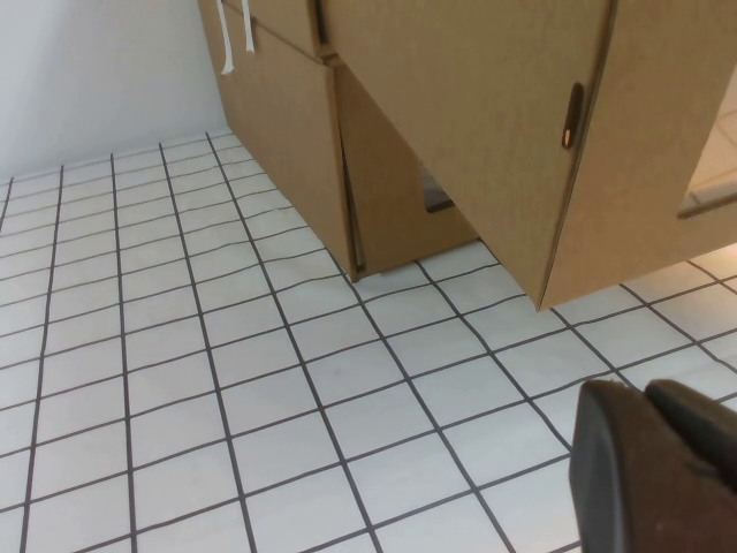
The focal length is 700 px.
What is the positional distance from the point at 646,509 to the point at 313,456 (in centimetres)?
27.1

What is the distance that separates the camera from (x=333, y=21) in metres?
0.352

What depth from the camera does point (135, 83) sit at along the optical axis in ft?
2.248

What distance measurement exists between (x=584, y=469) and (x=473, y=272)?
1.135ft

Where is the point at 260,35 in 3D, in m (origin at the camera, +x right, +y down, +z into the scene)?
(-0.069, -0.173, 0.483)

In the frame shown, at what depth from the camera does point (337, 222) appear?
0.440m

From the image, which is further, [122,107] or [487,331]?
[122,107]

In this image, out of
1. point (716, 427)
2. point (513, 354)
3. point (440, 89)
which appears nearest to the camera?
point (716, 427)

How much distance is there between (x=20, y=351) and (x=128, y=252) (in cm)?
11.9

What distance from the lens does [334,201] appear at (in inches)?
17.09

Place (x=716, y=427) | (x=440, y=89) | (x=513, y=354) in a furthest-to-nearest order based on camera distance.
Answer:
(x=513, y=354) > (x=440, y=89) > (x=716, y=427)

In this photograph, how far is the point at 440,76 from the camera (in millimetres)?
256

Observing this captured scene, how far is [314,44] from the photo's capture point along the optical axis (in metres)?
0.380

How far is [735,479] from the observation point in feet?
0.273

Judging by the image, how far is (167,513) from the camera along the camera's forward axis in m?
0.316

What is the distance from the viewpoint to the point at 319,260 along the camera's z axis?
1.595ft

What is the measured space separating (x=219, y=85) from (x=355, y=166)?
348mm

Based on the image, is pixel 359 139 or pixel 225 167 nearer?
pixel 359 139

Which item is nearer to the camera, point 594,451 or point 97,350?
point 594,451

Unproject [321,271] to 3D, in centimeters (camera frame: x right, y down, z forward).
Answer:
(-2.7, -1.0, 47.4)

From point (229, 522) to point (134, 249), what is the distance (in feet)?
0.936

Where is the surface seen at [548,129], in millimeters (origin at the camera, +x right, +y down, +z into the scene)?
(54, -45, 203)

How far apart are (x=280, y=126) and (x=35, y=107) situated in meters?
0.301
